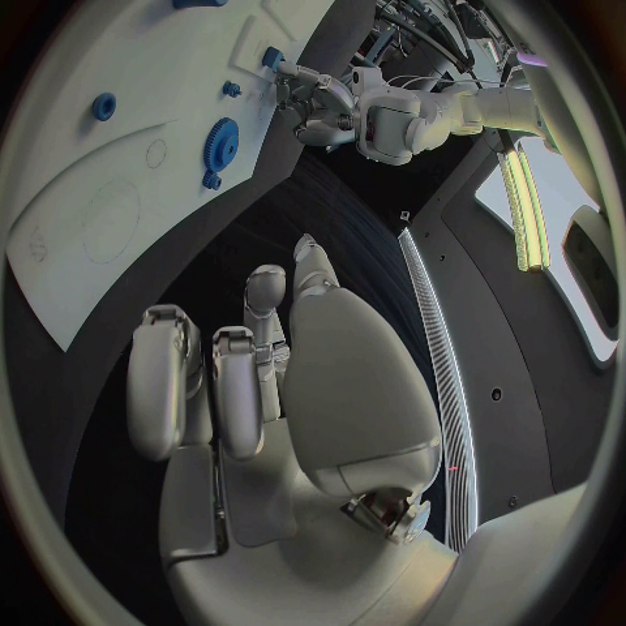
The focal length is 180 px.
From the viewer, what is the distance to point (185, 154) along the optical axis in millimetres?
133

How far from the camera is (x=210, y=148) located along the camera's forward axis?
153 mm

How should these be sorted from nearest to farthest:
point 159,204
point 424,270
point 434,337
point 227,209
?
1. point 159,204
2. point 227,209
3. point 434,337
4. point 424,270

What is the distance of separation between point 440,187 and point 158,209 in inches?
132.57

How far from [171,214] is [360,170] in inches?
112.02

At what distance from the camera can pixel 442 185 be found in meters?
2.019

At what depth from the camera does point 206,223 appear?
27.5 cm

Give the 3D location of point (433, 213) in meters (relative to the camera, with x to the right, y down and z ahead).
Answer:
(1.842, -1.163, 2.025)

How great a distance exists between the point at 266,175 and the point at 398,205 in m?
2.758

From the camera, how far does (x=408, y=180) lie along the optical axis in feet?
7.195

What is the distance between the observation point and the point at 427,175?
2069mm

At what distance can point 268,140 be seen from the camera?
11.90 inches

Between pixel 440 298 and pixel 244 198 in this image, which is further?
pixel 440 298

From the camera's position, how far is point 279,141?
1.185 ft

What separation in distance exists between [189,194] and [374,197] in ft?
9.468

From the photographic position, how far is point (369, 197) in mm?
2449

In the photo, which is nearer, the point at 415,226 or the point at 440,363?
the point at 440,363

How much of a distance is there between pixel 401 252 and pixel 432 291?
903 mm

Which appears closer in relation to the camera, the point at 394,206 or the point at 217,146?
the point at 217,146

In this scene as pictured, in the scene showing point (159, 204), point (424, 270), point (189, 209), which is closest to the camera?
point (159, 204)

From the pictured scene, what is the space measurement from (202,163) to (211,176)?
21 mm

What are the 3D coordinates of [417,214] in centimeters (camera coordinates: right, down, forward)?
(180.8, -128.6, 237.9)

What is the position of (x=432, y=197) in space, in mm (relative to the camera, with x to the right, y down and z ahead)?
(2000, -1477, 2170)
